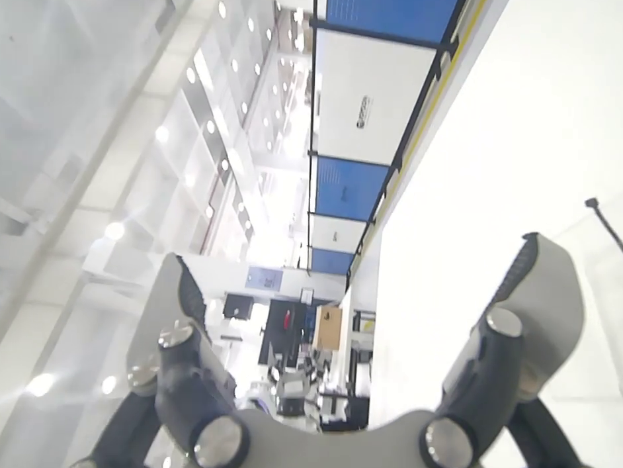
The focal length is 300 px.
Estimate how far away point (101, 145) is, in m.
5.212
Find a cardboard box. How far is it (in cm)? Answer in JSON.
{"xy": [329, 317], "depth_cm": 210.8}
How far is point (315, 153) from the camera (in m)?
3.497
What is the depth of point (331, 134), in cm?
319.7
